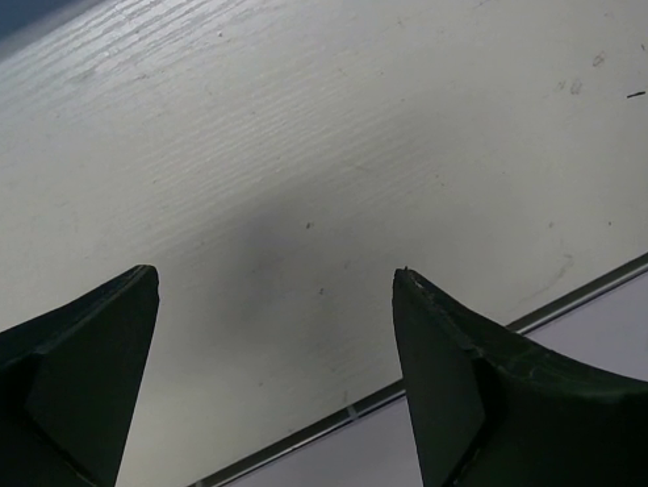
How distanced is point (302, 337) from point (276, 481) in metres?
0.087

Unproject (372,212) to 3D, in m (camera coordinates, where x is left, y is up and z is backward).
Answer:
(-0.023, 0.015, -0.253)

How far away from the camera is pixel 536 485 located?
0.218ft

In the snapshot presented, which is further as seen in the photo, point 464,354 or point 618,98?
point 618,98

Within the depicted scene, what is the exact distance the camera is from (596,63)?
24.7 centimetres

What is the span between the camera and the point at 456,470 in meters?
0.093

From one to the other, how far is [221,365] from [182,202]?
0.088m

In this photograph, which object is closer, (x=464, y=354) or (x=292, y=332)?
(x=464, y=354)

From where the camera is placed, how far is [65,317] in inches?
3.93

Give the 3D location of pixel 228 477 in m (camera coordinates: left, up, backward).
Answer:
(0.054, -0.129, -0.288)

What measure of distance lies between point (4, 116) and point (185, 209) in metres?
0.088

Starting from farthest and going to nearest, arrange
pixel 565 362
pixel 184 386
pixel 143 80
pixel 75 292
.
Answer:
1. pixel 184 386
2. pixel 75 292
3. pixel 143 80
4. pixel 565 362

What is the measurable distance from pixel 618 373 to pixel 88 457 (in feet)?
0.962

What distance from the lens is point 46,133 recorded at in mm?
218

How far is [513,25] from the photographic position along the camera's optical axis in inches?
9.28

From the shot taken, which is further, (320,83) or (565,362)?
(320,83)

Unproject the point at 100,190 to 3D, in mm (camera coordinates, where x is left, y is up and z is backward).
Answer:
(103, 24, -230)

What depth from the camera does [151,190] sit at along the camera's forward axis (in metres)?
0.233

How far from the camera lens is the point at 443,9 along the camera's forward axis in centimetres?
22.9

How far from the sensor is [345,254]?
25.7 cm

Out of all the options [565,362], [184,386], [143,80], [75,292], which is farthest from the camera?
[184,386]

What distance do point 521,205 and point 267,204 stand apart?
12.7 cm
